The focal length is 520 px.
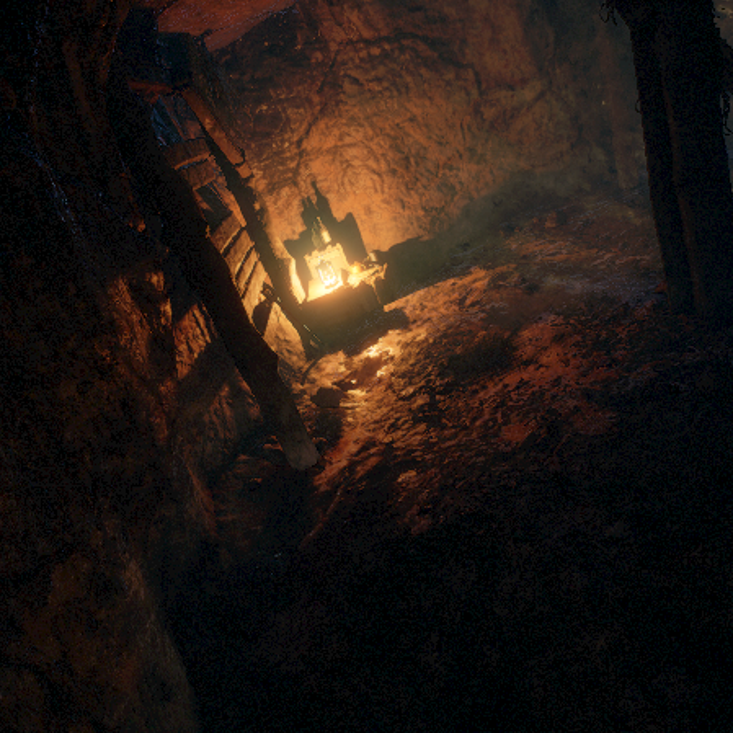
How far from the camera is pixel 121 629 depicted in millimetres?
3115

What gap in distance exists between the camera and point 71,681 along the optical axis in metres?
2.53

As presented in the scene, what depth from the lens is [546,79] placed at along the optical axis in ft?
28.1

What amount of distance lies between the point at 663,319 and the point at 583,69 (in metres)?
5.39

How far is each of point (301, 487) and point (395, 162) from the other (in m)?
6.03

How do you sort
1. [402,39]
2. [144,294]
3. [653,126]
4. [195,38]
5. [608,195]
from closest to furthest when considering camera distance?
[144,294] < [653,126] < [195,38] < [402,39] < [608,195]

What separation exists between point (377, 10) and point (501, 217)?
13.2 feet

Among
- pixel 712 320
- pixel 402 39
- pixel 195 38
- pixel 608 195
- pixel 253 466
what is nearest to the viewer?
pixel 712 320

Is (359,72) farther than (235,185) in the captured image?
Yes

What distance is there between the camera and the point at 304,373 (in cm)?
725

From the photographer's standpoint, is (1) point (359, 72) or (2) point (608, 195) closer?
(1) point (359, 72)

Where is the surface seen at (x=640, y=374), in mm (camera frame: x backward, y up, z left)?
(-4824, -66, -2362)

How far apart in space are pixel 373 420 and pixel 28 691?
4.04 metres

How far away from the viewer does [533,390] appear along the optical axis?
17.3 ft

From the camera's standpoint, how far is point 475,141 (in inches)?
358

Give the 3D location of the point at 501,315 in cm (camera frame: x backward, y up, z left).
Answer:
(-652, 62, -161)

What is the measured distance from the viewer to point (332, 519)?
15.1 ft

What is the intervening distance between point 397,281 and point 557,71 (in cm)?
418

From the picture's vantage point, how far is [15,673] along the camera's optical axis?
218 centimetres

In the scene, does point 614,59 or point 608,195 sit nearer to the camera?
point 614,59

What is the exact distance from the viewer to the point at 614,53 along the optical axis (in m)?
8.07

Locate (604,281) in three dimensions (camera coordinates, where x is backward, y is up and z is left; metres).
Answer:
(-6.60, 1.03, -2.84)

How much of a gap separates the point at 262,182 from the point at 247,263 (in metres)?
3.06
